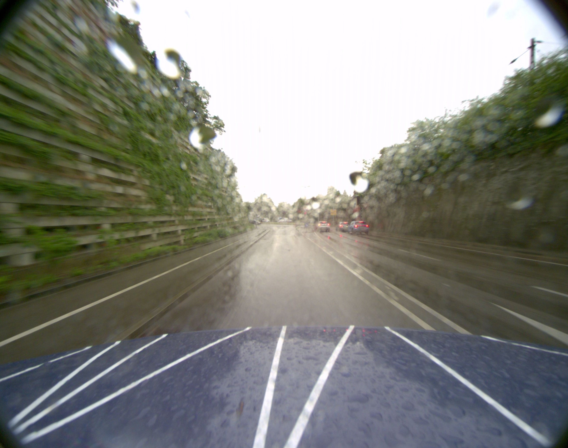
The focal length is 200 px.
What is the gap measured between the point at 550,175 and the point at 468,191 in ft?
13.1

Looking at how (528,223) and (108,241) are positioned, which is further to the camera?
(528,223)

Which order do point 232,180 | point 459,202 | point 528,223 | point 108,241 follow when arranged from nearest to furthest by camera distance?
point 108,241 → point 528,223 → point 459,202 → point 232,180

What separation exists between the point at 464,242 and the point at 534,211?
11.7 ft

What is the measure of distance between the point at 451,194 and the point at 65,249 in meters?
18.7

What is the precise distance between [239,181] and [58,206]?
31741mm

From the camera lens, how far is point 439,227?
550 inches

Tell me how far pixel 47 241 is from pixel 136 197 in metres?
3.99

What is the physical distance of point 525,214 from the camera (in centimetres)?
873

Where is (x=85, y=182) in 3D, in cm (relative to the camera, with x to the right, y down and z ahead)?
(-661, -145, 659)

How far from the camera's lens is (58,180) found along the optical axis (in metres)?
5.70

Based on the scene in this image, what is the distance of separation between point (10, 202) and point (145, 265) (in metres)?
3.30

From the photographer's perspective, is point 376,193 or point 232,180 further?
point 232,180

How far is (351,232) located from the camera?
2626cm

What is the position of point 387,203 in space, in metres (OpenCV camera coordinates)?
(12.12, -2.71, 23.72)

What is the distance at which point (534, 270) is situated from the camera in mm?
8118

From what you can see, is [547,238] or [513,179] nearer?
[547,238]

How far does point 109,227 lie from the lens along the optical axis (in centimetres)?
723

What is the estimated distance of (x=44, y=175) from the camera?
5.67 metres

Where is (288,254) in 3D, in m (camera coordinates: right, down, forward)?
(0.20, 1.43, 10.16)

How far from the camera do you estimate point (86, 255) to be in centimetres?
628

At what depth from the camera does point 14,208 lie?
4.72m

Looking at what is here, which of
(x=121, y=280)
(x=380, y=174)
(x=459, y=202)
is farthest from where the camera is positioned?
(x=380, y=174)
